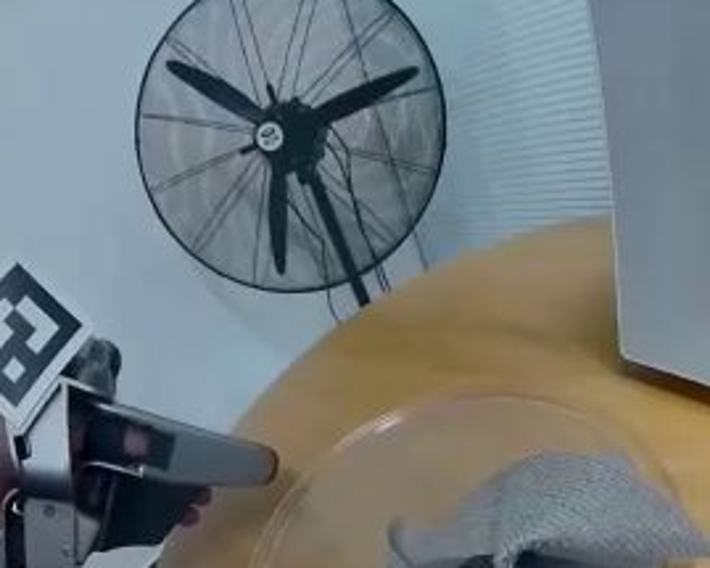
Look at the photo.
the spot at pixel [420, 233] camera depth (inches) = 53.8
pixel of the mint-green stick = mint-green stick not found
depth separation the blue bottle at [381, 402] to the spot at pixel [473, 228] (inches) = not visible
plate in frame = yes
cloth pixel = [560, 508]
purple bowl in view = no
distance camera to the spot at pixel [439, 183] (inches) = 47.1
